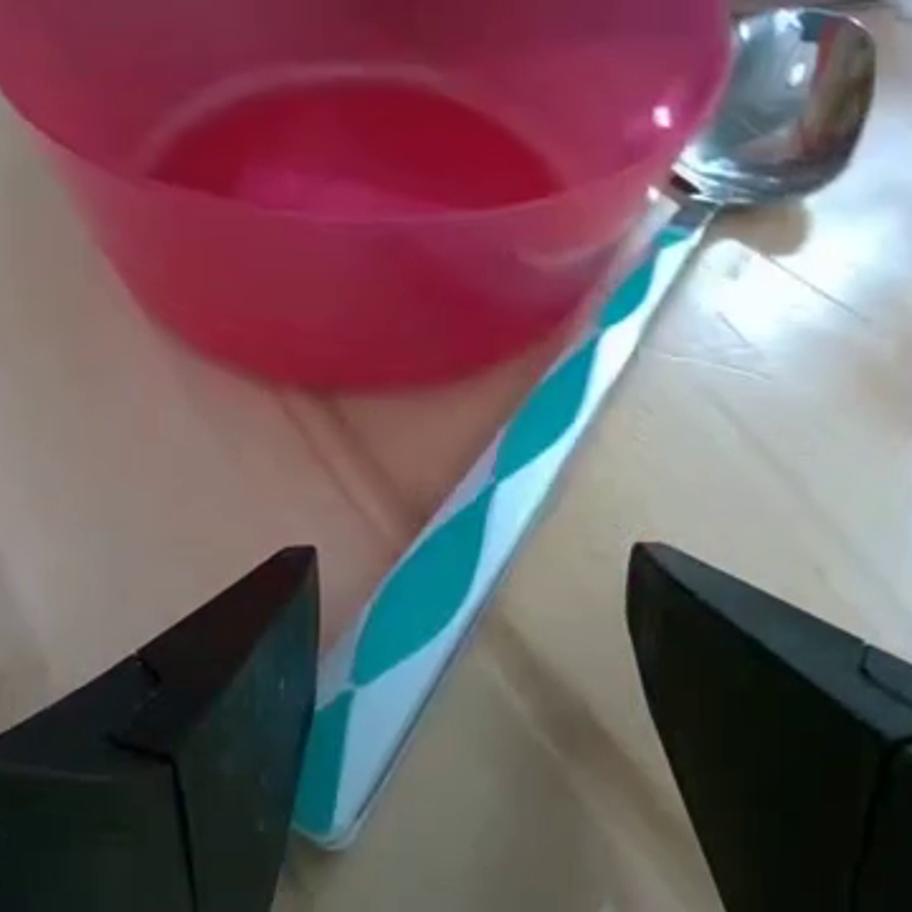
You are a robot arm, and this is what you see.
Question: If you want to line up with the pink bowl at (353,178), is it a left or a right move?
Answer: Left.

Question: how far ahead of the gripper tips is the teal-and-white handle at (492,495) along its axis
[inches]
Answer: About 0.8 in.

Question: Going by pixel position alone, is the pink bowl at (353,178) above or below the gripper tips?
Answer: Above.

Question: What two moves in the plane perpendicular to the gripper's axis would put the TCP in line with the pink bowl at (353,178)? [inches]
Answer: Left by 0.9 in, up by 1.9 in.

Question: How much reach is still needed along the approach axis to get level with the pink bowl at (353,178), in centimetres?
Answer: About 8.3 cm.

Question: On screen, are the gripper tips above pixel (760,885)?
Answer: Yes.

